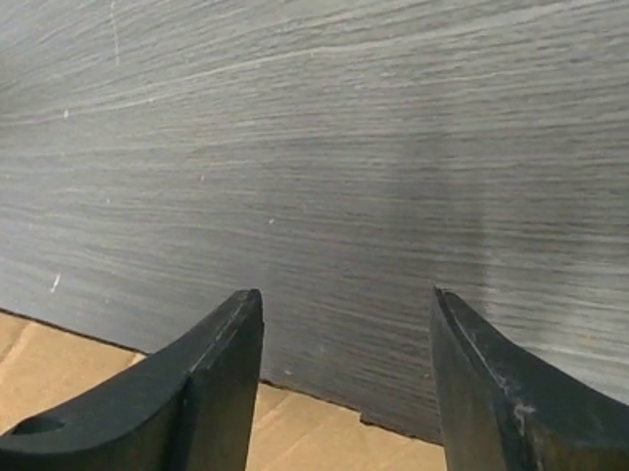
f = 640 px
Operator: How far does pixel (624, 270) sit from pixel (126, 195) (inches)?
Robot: 11 inches
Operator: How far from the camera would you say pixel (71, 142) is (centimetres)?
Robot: 41 centimetres
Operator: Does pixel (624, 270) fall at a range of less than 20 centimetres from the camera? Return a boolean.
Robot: True
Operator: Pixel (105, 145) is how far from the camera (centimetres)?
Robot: 38 centimetres
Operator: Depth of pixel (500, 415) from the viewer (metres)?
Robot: 0.08 metres
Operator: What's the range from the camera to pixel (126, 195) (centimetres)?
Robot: 36 centimetres
